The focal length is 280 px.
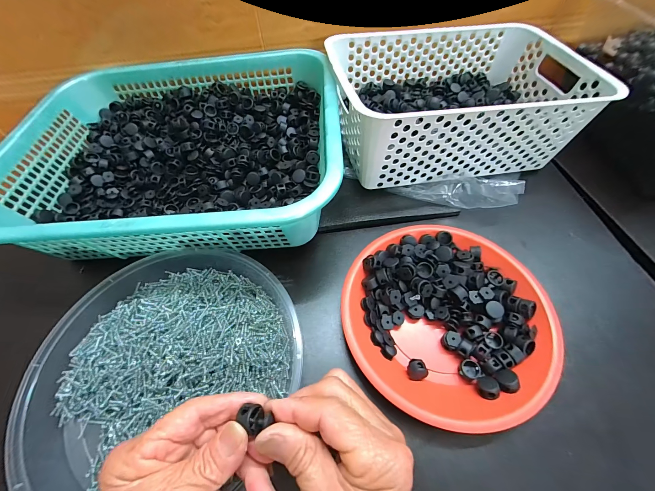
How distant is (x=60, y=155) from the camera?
373mm

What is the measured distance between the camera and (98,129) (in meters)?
0.410

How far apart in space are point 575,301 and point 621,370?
0.068 meters

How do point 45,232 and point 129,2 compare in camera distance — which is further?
point 129,2

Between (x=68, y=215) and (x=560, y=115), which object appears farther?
(x=68, y=215)

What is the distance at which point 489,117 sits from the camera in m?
0.296

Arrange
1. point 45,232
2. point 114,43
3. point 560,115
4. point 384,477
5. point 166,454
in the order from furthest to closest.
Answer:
point 114,43 → point 560,115 → point 45,232 → point 166,454 → point 384,477

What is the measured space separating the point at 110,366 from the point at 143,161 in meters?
0.265

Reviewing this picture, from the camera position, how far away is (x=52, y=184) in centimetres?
35.8

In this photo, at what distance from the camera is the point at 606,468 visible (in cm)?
22.0

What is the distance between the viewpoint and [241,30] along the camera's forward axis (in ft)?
1.292

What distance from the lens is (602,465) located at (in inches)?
8.73

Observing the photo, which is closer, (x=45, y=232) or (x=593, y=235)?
(x=45, y=232)

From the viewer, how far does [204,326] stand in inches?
10.54

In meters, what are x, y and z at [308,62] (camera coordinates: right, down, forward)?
(-0.026, -0.247, 0.378)

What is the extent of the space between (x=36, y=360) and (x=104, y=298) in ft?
0.226

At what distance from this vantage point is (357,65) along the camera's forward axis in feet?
1.334

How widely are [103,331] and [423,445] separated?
31.7cm

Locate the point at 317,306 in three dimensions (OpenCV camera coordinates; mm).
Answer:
(-11, 66, 306)

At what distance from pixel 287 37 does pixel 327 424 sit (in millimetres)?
479

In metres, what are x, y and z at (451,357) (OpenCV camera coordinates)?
(0.118, 0.107, 0.268)

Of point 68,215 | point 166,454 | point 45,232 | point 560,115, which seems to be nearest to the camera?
point 166,454

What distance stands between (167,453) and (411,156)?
0.337 m
